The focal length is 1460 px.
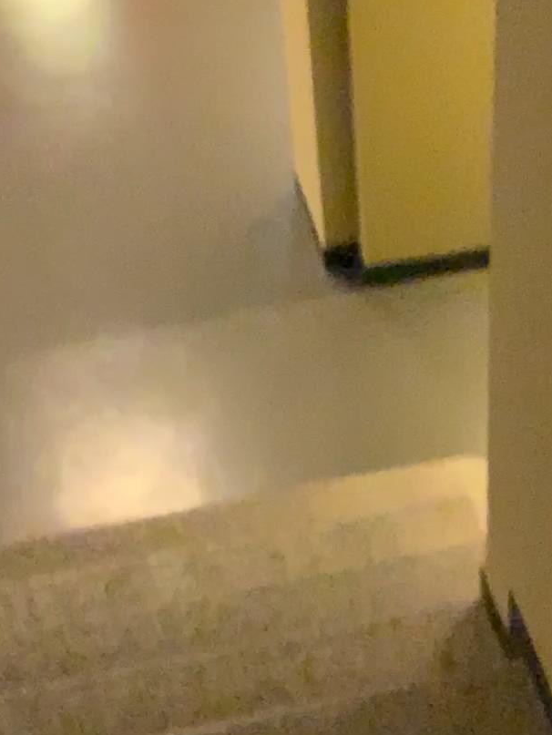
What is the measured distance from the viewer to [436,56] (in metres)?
4.57

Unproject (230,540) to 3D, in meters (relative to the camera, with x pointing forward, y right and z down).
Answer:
(3.94, -0.12, 0.47)

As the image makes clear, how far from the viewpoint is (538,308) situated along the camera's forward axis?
231 cm

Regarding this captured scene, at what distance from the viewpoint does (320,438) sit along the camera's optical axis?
4535mm

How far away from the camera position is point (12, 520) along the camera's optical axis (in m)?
4.29

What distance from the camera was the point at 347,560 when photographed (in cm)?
363

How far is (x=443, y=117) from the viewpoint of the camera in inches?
186

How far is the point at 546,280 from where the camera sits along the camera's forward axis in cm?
225

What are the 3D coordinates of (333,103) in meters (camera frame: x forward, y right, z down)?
(4.60, 0.18, -0.83)

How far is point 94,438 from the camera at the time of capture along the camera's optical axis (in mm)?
4603

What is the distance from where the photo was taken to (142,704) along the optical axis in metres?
3.05
